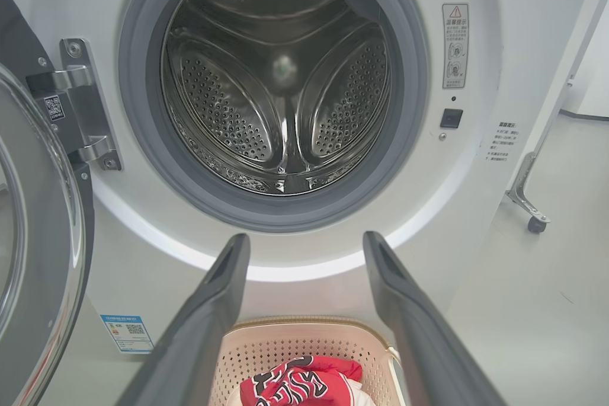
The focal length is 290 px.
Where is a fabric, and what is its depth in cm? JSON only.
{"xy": [307, 384], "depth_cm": 31.2}
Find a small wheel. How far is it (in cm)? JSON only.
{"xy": [536, 226], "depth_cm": 89.2}
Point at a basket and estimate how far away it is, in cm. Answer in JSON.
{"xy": [265, 341], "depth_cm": 42.6}
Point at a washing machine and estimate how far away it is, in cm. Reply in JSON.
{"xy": [120, 107], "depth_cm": 28.5}
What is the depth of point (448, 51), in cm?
26.6
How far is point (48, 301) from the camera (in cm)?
20.5
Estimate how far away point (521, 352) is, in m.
0.540
